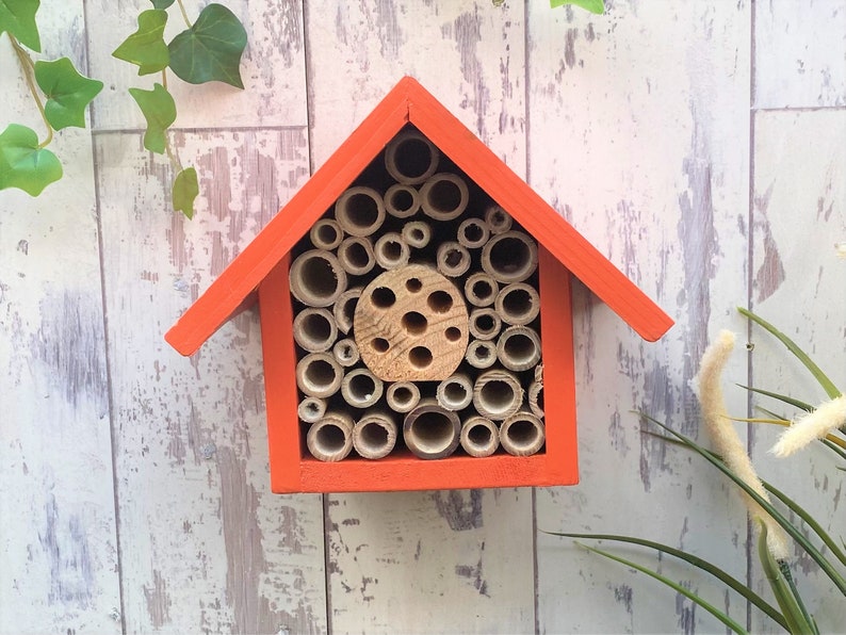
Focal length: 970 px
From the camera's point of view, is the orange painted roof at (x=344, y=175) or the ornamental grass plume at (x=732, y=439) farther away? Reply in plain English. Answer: Of the two, the ornamental grass plume at (x=732, y=439) and the orange painted roof at (x=344, y=175), the farther is the ornamental grass plume.
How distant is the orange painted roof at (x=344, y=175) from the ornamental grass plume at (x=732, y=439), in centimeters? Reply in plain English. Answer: The straight-line distance between the ornamental grass plume at (x=732, y=439) and the orange painted roof at (x=344, y=175) is 19.5 cm.
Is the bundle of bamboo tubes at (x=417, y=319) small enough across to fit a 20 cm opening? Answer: Yep
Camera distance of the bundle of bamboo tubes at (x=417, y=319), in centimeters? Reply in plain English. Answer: The z-distance from the camera to the bundle of bamboo tubes at (x=417, y=319) is 37.1 cm.
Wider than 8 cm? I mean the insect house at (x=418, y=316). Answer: Yep
